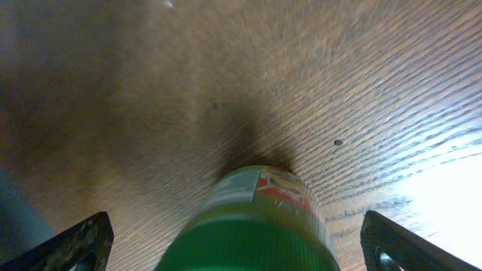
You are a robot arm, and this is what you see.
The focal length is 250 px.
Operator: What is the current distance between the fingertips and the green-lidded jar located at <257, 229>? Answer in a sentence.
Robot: The separation between the fingertips and the green-lidded jar located at <257, 229> measures 0.9in.
